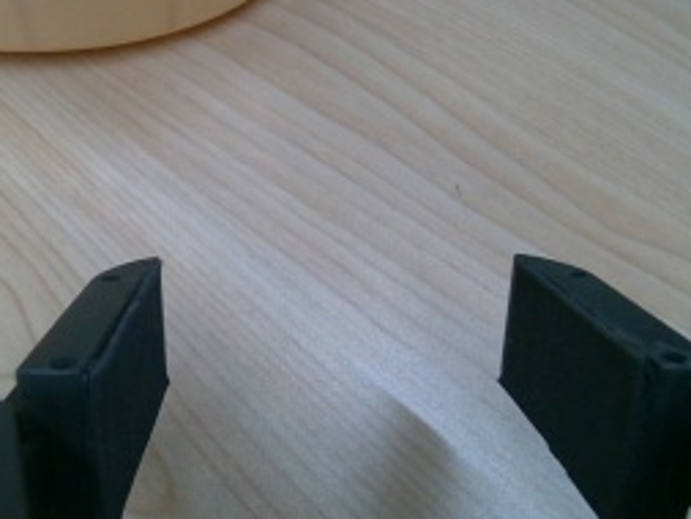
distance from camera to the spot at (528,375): 9 cm.
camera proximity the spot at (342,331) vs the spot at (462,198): The spot at (342,331).
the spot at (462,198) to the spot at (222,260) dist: 7 cm.
